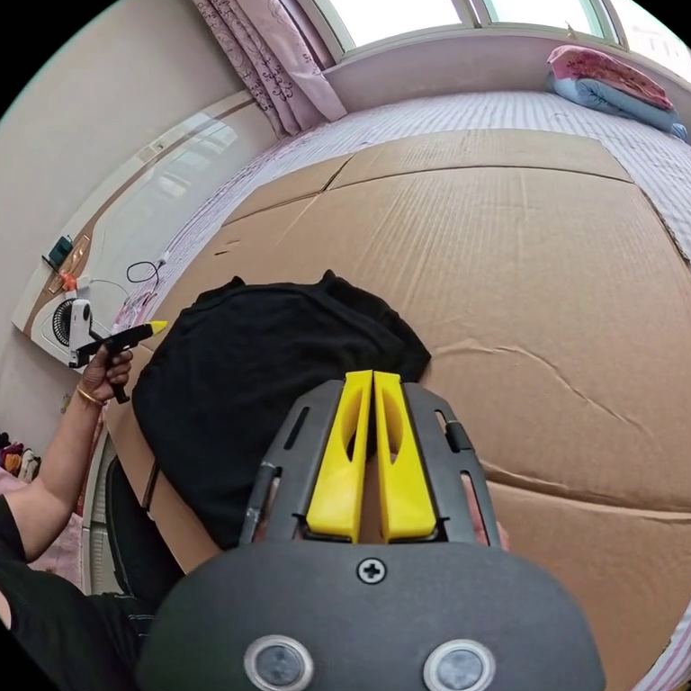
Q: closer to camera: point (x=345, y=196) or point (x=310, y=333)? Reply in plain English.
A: Point (x=345, y=196) and point (x=310, y=333) differ in depth, and the closer of them is point (x=310, y=333).
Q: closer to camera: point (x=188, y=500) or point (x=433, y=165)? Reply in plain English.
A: Point (x=188, y=500) and point (x=433, y=165) differ in depth, and the closer of them is point (x=188, y=500).
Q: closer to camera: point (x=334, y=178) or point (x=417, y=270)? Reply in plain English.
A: Point (x=334, y=178) and point (x=417, y=270) differ in depth, and the closer of them is point (x=417, y=270).
